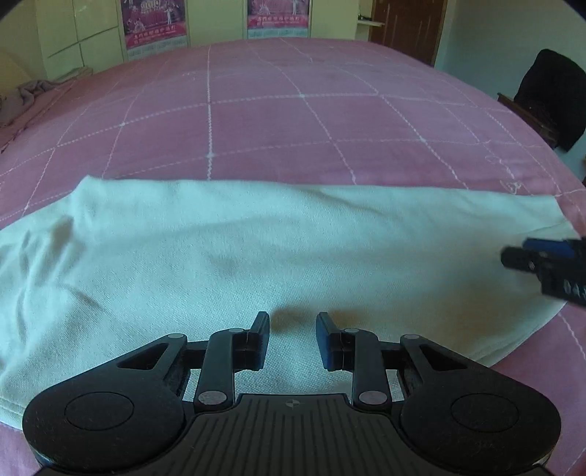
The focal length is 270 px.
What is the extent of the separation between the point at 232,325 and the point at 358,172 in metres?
0.219

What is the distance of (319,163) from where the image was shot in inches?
11.96

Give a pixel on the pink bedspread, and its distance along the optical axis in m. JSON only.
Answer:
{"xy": [293, 128], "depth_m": 0.349}

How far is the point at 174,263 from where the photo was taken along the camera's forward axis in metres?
0.195

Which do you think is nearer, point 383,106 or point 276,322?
point 276,322

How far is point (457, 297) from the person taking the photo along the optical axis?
7.53 inches

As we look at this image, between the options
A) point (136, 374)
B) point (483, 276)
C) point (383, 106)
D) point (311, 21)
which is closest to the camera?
point (136, 374)

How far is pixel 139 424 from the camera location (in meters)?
0.047

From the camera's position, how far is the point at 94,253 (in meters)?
0.200

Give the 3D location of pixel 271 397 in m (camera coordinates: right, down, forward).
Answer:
(-0.006, 0.036, 0.063)

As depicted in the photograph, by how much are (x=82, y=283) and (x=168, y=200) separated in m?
0.111

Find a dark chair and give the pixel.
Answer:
(549,95)

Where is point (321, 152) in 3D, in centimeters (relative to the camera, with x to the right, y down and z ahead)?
(3.4, -12.5, 31.6)

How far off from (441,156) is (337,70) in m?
0.357

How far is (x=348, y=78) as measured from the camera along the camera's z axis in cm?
48.5

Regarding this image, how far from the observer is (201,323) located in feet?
0.569

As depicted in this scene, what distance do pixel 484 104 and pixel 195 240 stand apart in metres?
0.763

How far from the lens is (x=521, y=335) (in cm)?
16.7

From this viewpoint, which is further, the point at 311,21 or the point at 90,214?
the point at 311,21
